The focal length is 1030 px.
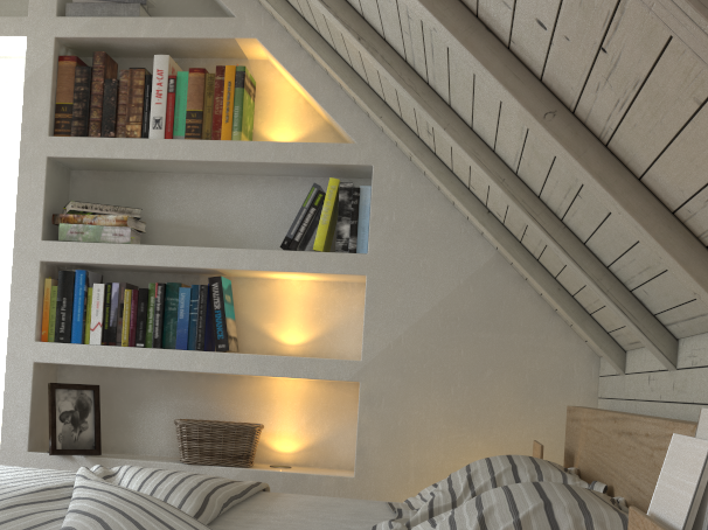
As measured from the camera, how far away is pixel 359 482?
303cm

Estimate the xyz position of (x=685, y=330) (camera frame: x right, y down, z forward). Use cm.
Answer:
(58, 12, 183)

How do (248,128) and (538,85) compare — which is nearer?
(538,85)

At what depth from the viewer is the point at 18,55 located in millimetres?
3506

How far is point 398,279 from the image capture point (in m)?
3.09

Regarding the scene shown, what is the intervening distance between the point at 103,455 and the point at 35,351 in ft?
1.29

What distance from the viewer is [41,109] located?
3274 millimetres

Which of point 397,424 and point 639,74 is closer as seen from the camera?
point 639,74

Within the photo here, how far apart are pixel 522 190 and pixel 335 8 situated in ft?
1.69

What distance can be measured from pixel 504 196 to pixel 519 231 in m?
0.46

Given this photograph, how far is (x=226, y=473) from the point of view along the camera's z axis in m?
3.08

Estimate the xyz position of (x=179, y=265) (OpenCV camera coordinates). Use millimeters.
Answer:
(-541, 2, 3167)

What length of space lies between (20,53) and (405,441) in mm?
1834

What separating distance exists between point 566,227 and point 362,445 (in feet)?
4.20

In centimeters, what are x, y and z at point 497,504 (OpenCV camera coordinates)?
(20, 34, 144)

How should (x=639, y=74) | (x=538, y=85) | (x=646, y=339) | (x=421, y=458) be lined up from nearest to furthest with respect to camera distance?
(x=639, y=74)
(x=538, y=85)
(x=646, y=339)
(x=421, y=458)

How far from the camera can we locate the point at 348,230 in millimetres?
3156

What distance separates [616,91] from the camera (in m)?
1.20

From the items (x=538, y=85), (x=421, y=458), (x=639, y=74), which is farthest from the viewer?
(x=421, y=458)

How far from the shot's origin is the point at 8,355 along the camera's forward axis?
3190 millimetres

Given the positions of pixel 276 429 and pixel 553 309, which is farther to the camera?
pixel 276 429

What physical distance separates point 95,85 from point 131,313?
0.74m

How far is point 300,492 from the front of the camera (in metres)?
3.05
